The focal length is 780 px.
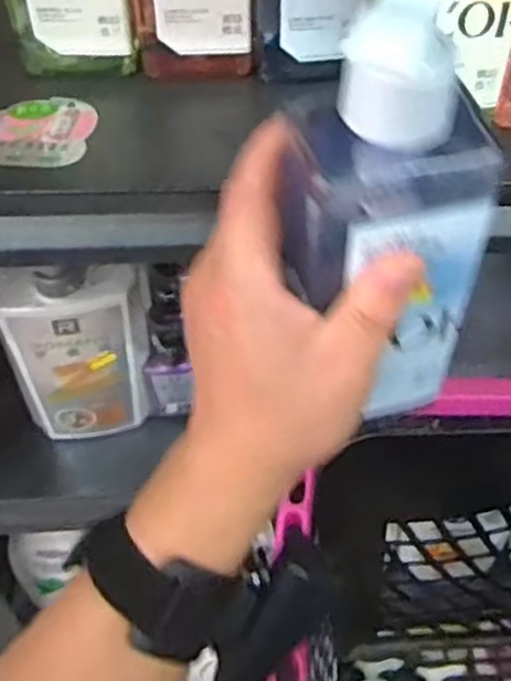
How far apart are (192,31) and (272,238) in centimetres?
23.2

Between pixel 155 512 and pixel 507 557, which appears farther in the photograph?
pixel 507 557

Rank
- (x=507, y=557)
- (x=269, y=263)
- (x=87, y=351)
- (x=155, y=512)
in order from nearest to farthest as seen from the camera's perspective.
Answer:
(x=269, y=263) < (x=155, y=512) < (x=87, y=351) < (x=507, y=557)

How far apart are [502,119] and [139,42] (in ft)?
0.745

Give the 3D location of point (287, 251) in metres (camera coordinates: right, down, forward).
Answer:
(0.012, -0.034, 0.296)

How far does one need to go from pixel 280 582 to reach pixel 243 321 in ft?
0.408

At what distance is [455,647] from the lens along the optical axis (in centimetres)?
97.3

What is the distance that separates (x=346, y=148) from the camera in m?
0.270

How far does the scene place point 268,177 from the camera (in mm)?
282

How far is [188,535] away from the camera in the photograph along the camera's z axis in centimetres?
32.3

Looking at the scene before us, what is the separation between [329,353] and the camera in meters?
0.294

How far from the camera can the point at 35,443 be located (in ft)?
2.465

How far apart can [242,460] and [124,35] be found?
0.289 metres

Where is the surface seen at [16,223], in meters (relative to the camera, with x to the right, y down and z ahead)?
(-0.132, -0.067, 0.450)

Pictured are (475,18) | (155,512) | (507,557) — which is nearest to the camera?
(155,512)

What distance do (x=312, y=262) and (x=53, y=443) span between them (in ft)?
1.706

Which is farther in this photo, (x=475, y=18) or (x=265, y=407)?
(x=475, y=18)

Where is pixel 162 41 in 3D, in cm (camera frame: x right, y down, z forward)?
(-5.7, -18.3, 46.8)

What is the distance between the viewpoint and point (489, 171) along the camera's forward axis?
0.254 m

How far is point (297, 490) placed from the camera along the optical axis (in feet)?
1.992

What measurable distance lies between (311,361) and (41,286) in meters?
0.348

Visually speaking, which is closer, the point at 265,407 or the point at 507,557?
the point at 265,407

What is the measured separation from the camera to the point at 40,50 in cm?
48.1
